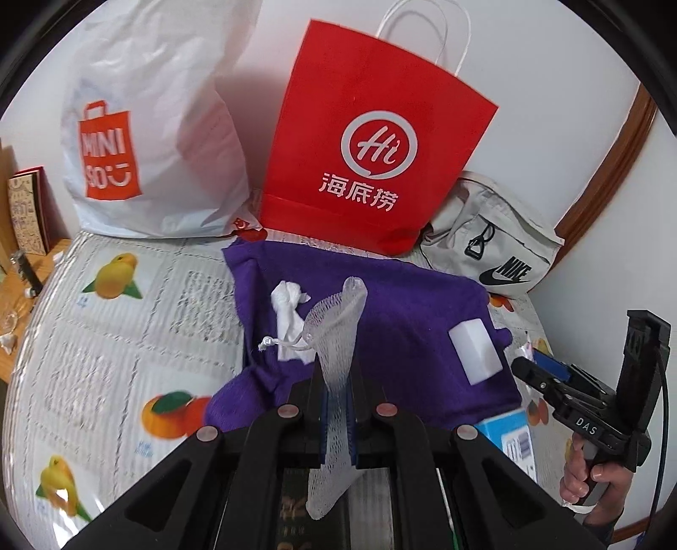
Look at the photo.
**Question:** Check: the surface at (288, 453) nearer than 10 cm to camera? Answer yes or no.
**Answer:** Yes

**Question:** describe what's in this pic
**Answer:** A wrist or gripper camera view of a table with a fruit-print cover, holding a purple cloth, some white mesh material, a white block and several bags, with a hand gripping a black device at the right.

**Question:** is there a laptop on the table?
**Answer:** No, there's no laptop in view.

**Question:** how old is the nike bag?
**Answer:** Can't tell from a photo.

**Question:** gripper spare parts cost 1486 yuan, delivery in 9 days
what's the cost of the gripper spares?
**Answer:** 1486 yuan

**Question:** How much further away from here is the surface at (275, 158) than the surface at (328, 96)? In cm, please.
**Answer:** 5.7 cm

